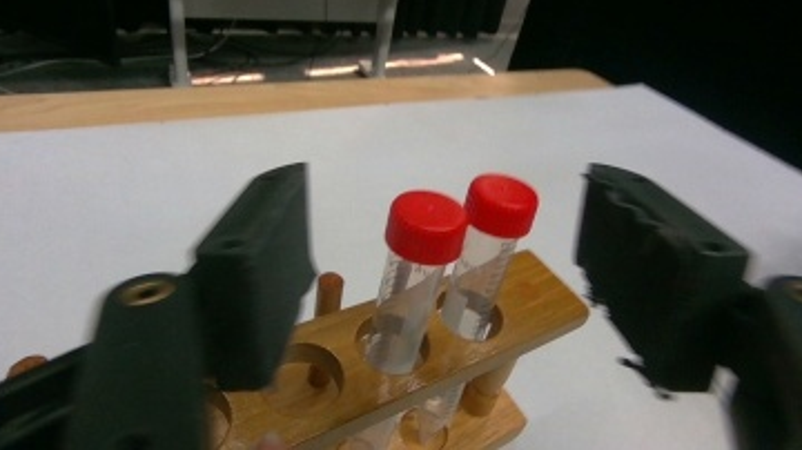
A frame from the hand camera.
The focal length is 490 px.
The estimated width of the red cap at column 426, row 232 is sixteen millimetres.
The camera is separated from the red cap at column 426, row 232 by ninety-six millimetres.
